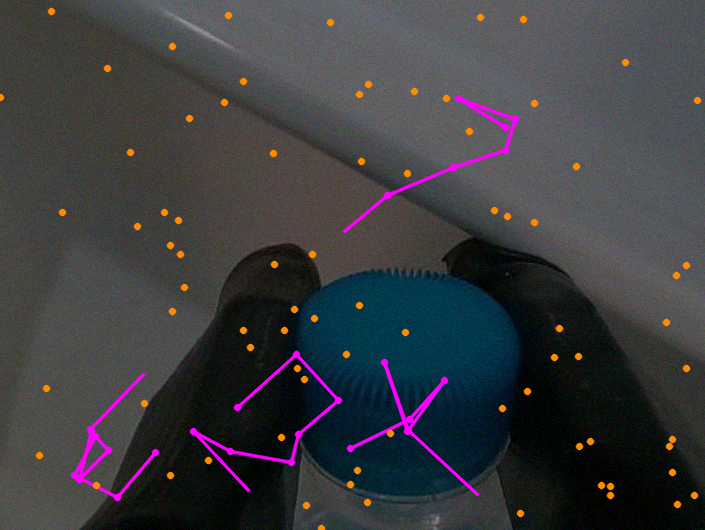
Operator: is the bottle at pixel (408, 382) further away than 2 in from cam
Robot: Yes
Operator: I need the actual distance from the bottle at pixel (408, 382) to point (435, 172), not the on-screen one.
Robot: 1.2 in
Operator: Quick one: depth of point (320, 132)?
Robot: 3.2 in
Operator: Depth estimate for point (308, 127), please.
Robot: 3.2 in
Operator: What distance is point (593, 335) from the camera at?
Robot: 2.8 in
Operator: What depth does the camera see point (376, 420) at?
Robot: 2.7 in
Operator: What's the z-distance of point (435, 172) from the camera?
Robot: 3.2 in
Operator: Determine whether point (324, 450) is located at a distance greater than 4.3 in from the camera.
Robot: No
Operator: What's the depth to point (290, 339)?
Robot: 2.9 in
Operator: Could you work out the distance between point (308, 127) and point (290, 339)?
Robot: 1.1 in
